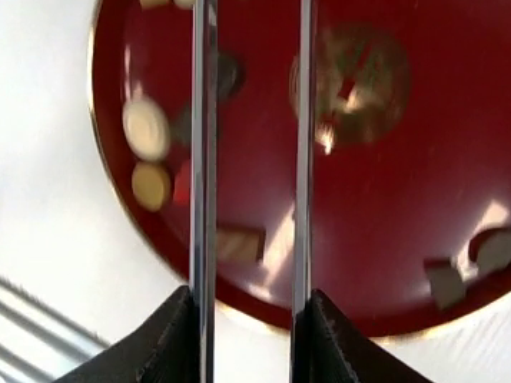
Would cropping away the right half of the photo leave the gold emblem in it?
no
Does the right half of the photo contain less or more of the gold emblem than the left half?
more
